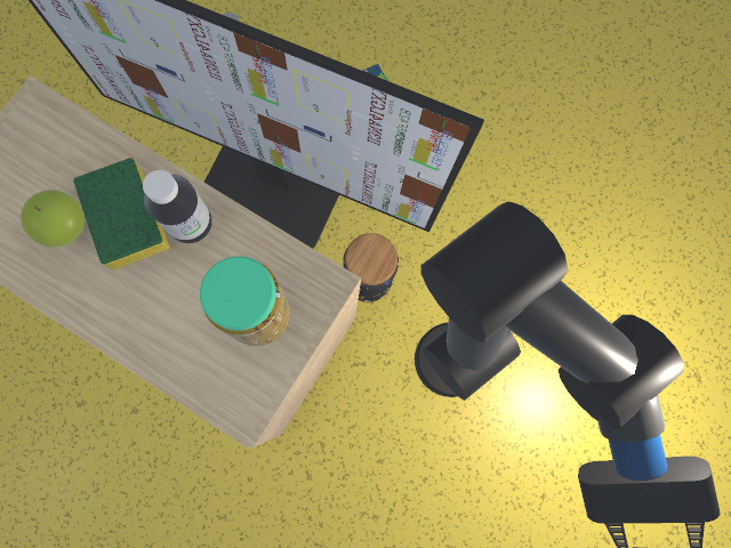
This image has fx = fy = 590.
farther from camera: the spot at pixel 120,375 or the jar located at 244,300?
Between the spot at pixel 120,375 and the jar located at 244,300, the greater distance from the camera belongs to the spot at pixel 120,375.
Assess if the sponge located at 119,215 is at a larger distance from the camera than the spot at pixel 21,316. Answer yes or no.
No.
What's the distance from my viewpoint to the spot at pixel 254,404 (centimetres)?
Relative to the camera, the spot at pixel 254,404 sits at a depth of 62.6 centimeters.
Depth of the bottle located at 176,206 from the viewer (centimetres)?
In this image, the depth of the bottle located at 176,206 is roughly 57.4 centimeters.
For this image, determine the depth of the spot at pixel 149,193. Report lengths in centimetres.
Along the camera's viewing axis, the spot at pixel 149,193 is 55.2 centimeters out.
distance camera the spot at pixel 489,489
Report lengths in centimetres.
The estimated depth of the spot at pixel 489,489 from the camera is 91.0 centimeters.
